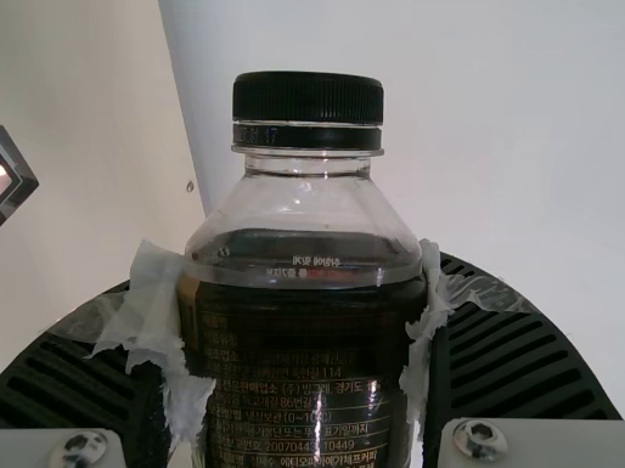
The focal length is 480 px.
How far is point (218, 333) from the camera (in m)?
0.093
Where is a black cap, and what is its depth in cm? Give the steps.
Pixel: (270, 95)
Endpoints: (306, 148), (308, 72)
Span in the image = √((308 − 306)² + (148 − 72)²) = 76 px
True span ≈ 1.5 cm
Depth = focal length × true span ÷ span in the image = 480 × 1.5 ÷ 76 = 9.5 cm
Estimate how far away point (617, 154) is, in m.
0.460
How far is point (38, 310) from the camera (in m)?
0.416
